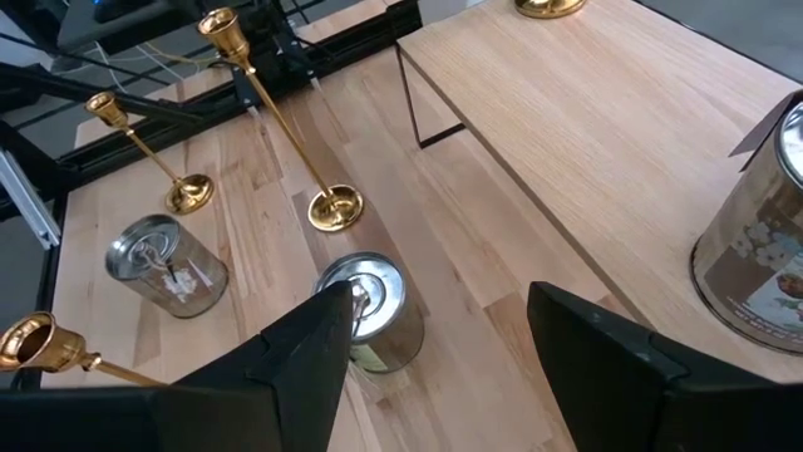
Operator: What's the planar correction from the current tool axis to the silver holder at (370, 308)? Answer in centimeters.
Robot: Left: 4.1 cm, down: 10.9 cm.
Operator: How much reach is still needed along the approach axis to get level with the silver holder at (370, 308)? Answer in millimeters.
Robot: Around 171 mm.
